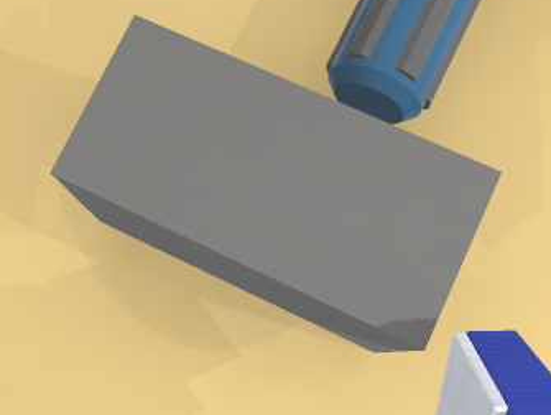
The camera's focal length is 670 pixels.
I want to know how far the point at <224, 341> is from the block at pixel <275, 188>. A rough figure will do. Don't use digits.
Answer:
Five centimetres
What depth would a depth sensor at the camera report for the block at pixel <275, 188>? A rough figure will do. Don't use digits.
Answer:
Thirteen centimetres
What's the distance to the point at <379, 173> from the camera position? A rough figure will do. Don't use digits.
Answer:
Thirteen centimetres
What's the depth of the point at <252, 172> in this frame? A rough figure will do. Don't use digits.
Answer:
Thirteen centimetres
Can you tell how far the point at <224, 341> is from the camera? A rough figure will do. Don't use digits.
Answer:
Sixteen centimetres
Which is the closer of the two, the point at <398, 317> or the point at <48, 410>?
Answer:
The point at <398, 317>
